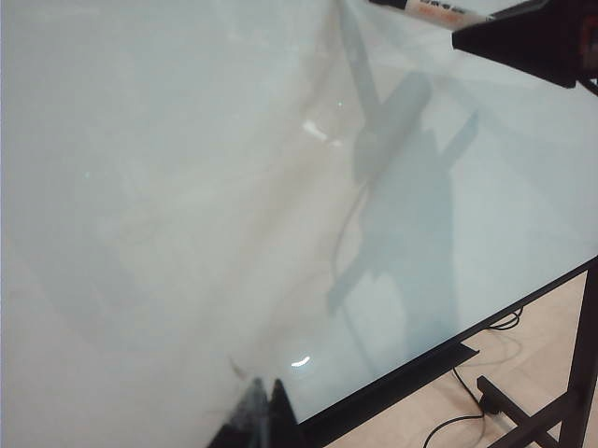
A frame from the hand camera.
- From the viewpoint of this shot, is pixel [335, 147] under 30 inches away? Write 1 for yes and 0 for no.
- 1
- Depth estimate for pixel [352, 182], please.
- The camera is 15.9 inches from pixel [352, 182].
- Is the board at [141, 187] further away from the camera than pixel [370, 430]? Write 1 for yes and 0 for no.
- 0
